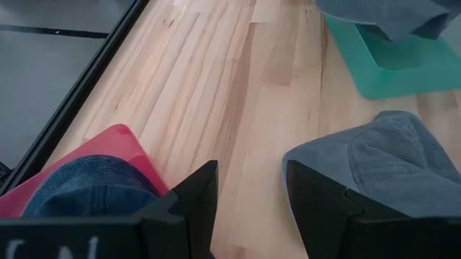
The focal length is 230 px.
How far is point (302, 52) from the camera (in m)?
0.41
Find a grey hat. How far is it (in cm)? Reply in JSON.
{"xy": [383, 157], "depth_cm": 25.1}
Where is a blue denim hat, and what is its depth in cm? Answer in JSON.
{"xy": [96, 186], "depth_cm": 20.4}
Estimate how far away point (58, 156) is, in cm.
34.4
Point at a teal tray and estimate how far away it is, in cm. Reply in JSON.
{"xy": [410, 72], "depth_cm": 29.2}
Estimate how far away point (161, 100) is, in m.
0.38
